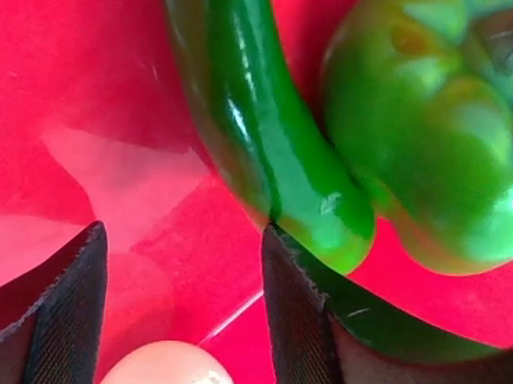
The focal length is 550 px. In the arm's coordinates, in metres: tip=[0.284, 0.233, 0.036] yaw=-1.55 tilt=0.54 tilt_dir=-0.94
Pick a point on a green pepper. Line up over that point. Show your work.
Green pepper: at (475, 74)
Going straight down, the gripper lands at: (142, 186)
Offset right in the image: about 0.069 m
Offset up in the image: about 0.043 m
Image right, in the arm's axes = (cos(yaw), sin(yaw)) = (cos(-1.55), sin(-1.55)) = (0.021, -1.000)
Image up, in the arm's axes = (-sin(yaw), cos(yaw)) = (1.000, 0.021)
Move = offset right * image right + offset up * image up = 0.069 * (0.021, -1.000) + 0.043 * (1.000, 0.021) = (0.044, -0.068) m
Goal = tip + move = (0.284, 0.233) + (0.044, -0.068) = (0.328, 0.165) m
Length of the move = sqrt(0.044^2 + (-0.068)^2) = 0.081 m
Lined up before moving (within 0.02 m)? 0.081 >= 0.02, so no
